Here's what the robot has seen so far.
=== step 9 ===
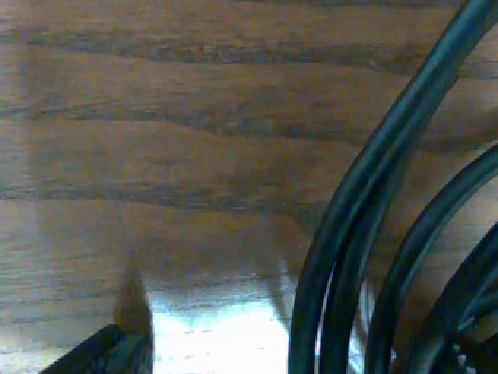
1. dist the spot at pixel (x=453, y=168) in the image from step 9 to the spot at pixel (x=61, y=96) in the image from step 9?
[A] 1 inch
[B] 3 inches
B
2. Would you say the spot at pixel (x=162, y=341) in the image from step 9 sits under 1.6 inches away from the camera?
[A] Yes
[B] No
B
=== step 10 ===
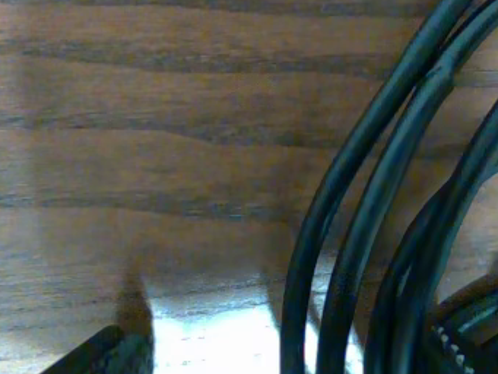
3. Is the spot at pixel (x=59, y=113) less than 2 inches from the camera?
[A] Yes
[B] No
B
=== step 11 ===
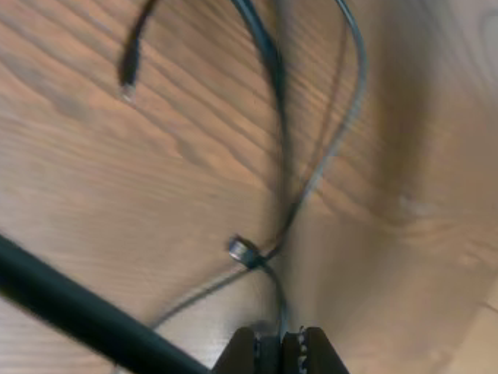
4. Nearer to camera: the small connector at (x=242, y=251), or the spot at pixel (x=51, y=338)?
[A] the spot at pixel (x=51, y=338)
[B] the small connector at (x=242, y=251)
A
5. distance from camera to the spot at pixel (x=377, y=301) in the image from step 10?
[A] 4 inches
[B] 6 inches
A
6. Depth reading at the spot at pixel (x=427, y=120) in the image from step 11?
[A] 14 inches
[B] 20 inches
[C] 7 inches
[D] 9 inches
B
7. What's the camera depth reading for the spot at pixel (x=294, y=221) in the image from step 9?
4 inches
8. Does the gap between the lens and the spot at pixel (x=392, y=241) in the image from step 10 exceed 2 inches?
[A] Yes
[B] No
A
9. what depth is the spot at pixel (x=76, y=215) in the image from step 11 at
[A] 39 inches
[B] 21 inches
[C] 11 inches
C
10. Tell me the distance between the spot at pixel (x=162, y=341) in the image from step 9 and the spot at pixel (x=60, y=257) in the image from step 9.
1 inch
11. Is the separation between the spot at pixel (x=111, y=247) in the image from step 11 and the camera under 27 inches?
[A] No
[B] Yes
B
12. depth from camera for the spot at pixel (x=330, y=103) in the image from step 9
3 inches
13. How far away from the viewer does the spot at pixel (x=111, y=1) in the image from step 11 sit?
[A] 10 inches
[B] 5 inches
A
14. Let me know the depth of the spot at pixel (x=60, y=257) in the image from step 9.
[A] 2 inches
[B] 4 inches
B
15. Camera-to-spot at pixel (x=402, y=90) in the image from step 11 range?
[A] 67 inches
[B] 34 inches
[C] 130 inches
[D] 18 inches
D
